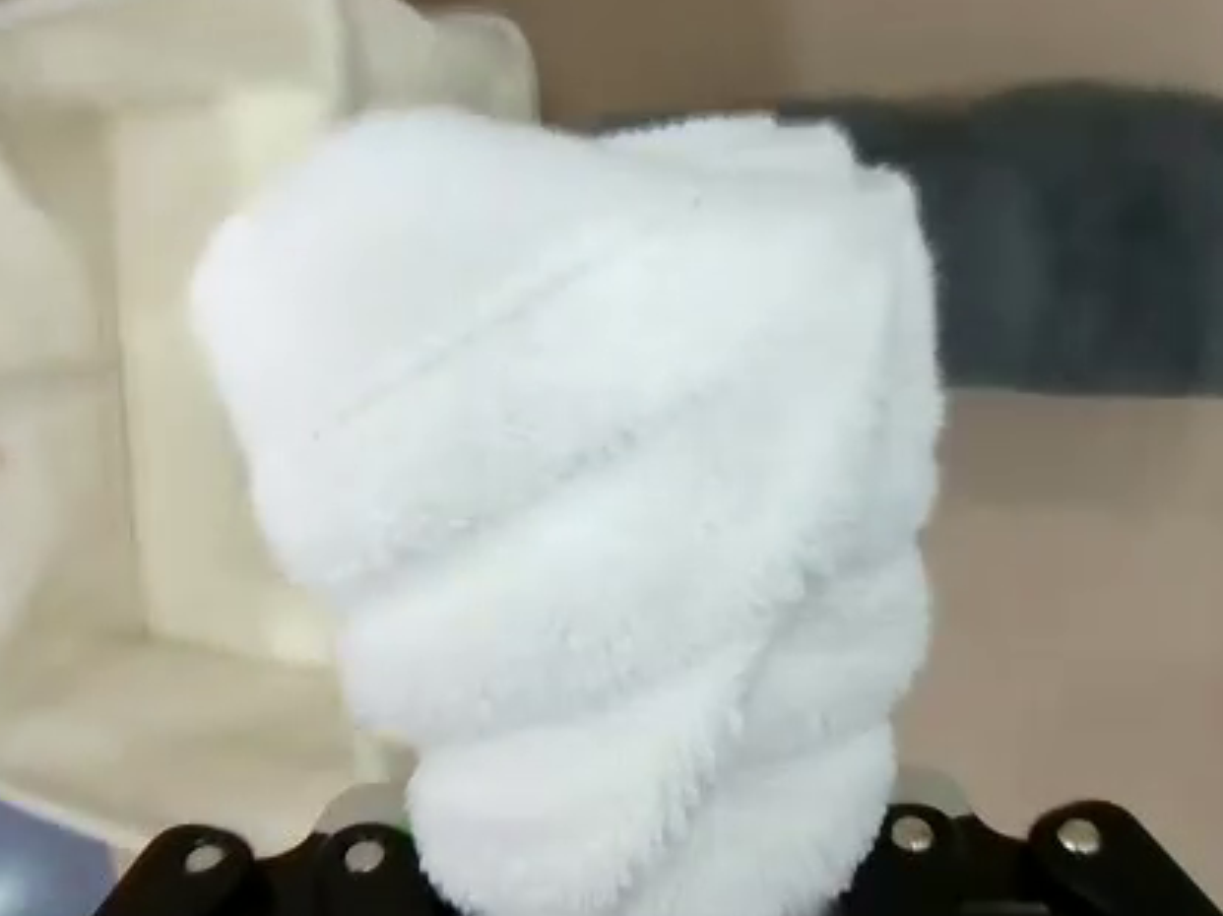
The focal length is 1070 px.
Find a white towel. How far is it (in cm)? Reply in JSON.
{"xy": [583, 406], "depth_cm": 8.9}
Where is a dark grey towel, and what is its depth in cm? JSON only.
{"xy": [1115, 229], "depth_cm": 26.7}
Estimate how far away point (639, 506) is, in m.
0.091
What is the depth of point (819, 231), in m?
0.093
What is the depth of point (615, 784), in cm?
9.4
